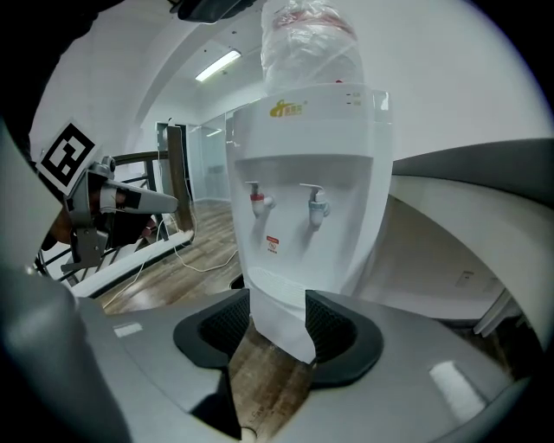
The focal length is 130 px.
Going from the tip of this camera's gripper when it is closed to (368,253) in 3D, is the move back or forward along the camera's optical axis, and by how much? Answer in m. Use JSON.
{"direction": "forward", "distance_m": 0.064}

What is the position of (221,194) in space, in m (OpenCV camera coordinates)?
(-1.496, -0.811, 3.340)

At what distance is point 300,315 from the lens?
27.1 centimetres

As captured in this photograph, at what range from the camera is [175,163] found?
1080mm

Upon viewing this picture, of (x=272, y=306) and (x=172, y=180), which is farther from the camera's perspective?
(x=172, y=180)

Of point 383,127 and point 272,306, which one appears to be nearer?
point 383,127

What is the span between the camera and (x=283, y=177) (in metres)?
0.218

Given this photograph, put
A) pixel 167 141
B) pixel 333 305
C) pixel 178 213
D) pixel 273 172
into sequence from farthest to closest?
1. pixel 178 213
2. pixel 167 141
3. pixel 273 172
4. pixel 333 305

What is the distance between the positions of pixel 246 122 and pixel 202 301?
26.8 cm

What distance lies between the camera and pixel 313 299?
0.086m

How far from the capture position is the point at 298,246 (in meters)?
0.257

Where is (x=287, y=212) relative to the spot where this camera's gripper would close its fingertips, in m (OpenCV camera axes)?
(0.028, -0.075, 0.135)

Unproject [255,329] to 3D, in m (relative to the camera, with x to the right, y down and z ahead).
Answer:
(-0.103, 0.521, 0.545)

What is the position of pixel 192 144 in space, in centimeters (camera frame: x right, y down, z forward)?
(-230.5, -220.5, 290.9)

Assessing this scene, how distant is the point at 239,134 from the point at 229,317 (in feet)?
0.905

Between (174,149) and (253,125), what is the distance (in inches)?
55.88

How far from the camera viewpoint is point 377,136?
0.116 m

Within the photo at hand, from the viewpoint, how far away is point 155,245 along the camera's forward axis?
1.110 meters

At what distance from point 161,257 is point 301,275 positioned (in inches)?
56.72

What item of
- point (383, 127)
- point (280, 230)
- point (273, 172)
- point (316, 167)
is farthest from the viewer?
point (280, 230)

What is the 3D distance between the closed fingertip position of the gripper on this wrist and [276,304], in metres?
0.258

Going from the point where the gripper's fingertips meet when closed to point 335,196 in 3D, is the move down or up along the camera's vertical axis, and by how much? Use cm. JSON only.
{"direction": "up", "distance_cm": 9.4}

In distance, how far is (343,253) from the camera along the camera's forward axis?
202mm

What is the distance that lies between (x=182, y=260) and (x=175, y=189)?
74.7 cm

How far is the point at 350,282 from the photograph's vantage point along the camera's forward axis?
0.196 meters

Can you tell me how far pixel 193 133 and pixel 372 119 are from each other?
431.1 centimetres

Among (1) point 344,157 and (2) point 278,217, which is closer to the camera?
(1) point 344,157
